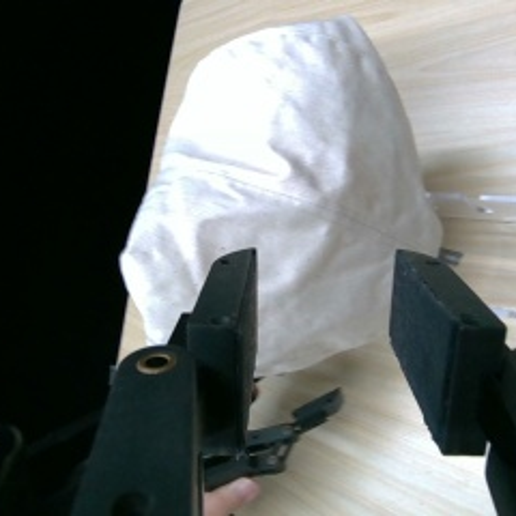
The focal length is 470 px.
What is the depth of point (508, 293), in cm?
31.8
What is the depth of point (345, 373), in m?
0.40
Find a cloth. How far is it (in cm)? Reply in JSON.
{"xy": [293, 194], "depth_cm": 23.9}
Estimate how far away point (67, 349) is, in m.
0.91
